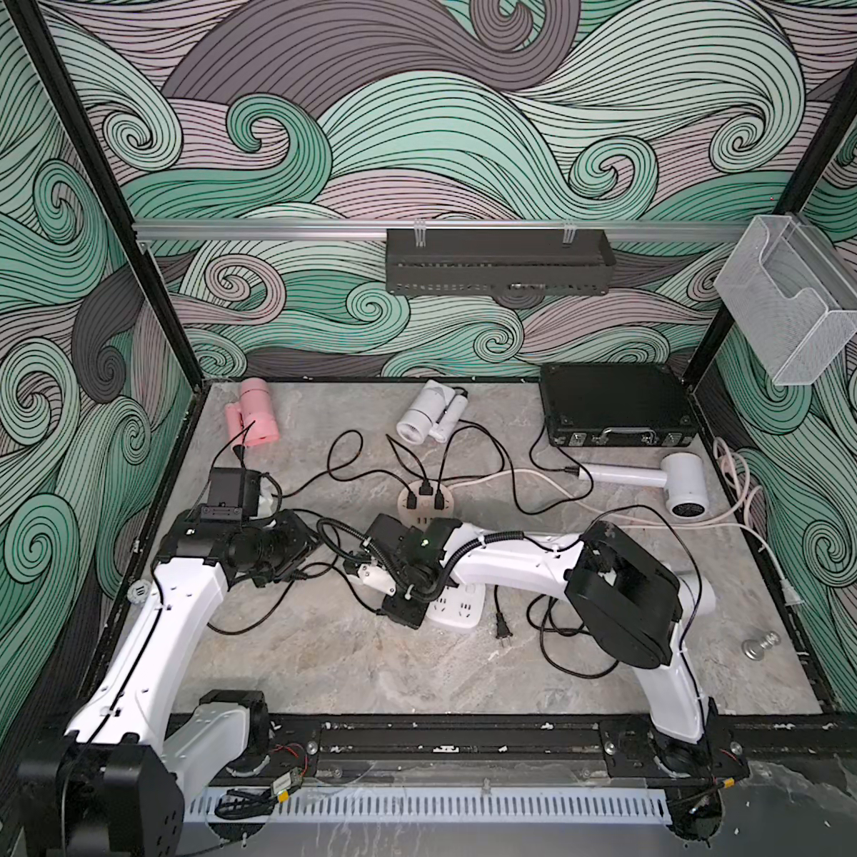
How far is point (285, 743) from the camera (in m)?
0.743
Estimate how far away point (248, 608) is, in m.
0.886
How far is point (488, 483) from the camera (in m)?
1.046
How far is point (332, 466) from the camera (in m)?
1.076
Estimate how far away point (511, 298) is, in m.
1.122
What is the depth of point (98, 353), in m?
0.910
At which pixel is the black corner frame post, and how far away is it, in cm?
(707, 358), 119.2 cm
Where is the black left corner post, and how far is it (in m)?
(147, 266), 1.015 m
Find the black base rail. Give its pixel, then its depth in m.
(558, 749), 0.759 m
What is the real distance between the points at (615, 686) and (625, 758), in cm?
9.8
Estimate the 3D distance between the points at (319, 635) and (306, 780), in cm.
19.8
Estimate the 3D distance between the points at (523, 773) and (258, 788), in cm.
37.4
